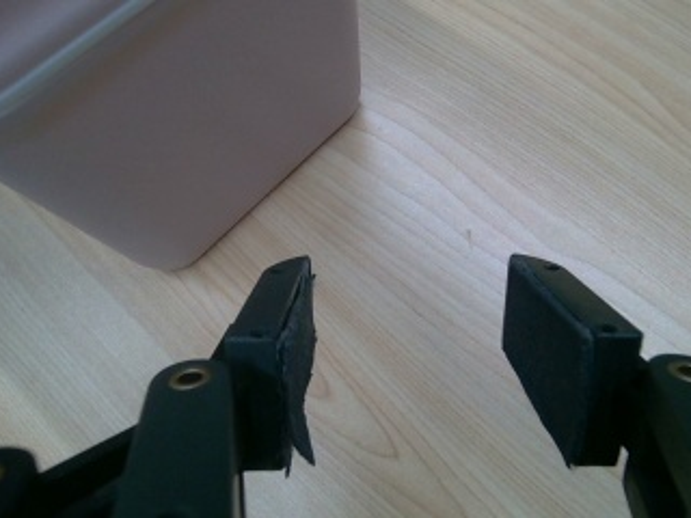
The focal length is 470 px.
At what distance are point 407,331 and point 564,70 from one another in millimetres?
173

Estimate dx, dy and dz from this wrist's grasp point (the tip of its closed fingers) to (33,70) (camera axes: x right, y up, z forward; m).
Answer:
(-0.090, 0.052, 0.004)

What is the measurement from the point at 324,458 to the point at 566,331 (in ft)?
0.508

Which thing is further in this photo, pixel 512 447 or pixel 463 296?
pixel 463 296

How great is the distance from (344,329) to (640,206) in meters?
0.160

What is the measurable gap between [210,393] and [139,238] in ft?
0.476

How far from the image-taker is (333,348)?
21.7cm

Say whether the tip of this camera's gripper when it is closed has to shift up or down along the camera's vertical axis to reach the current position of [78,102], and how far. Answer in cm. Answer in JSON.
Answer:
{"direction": "up", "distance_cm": 4.9}

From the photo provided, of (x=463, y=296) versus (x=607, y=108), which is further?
(x=607, y=108)

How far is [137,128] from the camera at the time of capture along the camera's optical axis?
0.151 meters

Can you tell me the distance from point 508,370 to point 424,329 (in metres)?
0.042

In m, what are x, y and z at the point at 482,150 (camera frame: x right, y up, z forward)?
(0.073, 0.058, 0.244)

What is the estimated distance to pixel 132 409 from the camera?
0.217 metres

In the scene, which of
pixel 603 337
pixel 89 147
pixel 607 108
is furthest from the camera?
pixel 607 108

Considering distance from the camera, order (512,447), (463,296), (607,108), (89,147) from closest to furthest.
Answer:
(89,147) < (512,447) < (463,296) < (607,108)

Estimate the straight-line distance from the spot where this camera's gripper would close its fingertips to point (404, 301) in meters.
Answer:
0.111

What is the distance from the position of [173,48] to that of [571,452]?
0.473 ft

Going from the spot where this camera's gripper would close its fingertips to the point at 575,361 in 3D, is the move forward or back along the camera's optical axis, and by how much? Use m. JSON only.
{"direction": "back", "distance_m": 0.041}

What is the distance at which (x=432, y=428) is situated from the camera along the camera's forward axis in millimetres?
202

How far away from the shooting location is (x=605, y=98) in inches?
9.77

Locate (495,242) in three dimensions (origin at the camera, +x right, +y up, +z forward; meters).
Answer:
(0.074, 0.008, 0.227)

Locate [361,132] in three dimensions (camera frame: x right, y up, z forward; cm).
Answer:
(0.9, 6.8, 25.3)

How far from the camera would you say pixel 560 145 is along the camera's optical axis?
24.1 cm

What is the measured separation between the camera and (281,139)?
0.708 feet

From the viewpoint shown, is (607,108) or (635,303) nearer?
(635,303)

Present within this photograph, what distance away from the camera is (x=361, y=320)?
0.723 feet

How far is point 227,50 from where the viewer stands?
157mm
